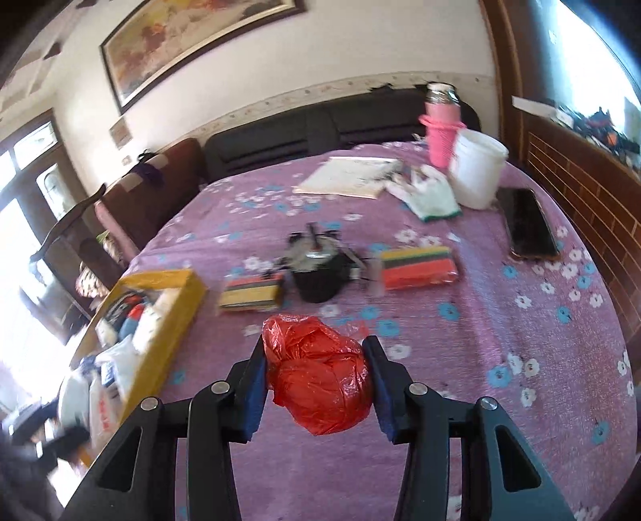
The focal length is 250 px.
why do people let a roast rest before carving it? resting lets the juices settle back into the meat so it stays moist when sliced.
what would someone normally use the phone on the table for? it's normally used for calling, messaging and going online.
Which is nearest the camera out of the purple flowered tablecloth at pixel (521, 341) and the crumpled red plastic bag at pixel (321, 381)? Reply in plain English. The crumpled red plastic bag is closest.
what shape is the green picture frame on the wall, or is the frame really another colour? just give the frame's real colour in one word brown
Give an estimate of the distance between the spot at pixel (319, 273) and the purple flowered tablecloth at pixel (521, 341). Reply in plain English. Best guess: 21.8 cm.
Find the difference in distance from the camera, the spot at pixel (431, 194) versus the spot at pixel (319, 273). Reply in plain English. Around 7.4 cm deeper.
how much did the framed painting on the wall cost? can't tell from a photo
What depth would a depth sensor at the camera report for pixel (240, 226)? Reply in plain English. 45.2 cm, roughly.
